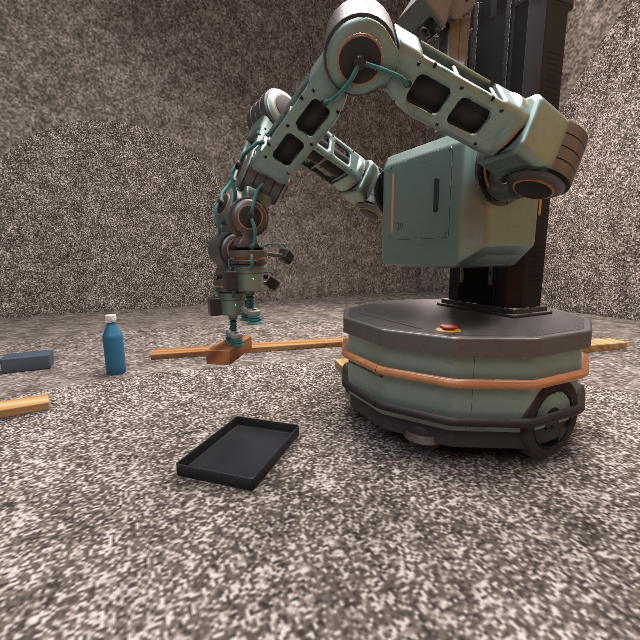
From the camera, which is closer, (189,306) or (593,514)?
(593,514)

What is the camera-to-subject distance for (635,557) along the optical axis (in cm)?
52.0

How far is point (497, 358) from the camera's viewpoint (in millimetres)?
703

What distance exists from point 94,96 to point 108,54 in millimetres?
282

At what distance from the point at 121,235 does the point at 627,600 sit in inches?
116.10

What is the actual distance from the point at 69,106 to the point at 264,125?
93.33 inches

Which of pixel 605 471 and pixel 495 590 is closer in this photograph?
pixel 495 590

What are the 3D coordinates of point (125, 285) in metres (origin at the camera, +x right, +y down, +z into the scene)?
(-1.365, -0.242, 2.727)

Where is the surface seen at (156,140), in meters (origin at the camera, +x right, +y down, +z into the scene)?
(-1.124, -1.235, 2.672)

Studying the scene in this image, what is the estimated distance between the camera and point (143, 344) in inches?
68.19

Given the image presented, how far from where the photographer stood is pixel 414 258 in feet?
2.867

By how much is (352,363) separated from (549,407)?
1.321 feet

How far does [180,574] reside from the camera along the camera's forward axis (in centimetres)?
49.8

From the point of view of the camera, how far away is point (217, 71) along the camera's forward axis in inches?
109.15

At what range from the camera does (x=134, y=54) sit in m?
2.540

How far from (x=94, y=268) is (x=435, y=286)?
2.793m

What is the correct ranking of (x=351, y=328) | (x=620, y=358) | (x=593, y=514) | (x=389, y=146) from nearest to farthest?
(x=593, y=514)
(x=351, y=328)
(x=620, y=358)
(x=389, y=146)

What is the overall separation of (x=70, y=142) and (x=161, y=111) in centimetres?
61.3

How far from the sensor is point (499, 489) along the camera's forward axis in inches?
26.35

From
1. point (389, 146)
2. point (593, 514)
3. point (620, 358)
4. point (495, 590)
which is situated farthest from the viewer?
point (389, 146)

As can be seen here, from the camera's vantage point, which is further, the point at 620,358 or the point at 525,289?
the point at 620,358

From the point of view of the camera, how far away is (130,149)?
8.573 feet

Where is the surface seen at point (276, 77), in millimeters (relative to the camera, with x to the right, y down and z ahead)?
(-331, -1846, 2958)
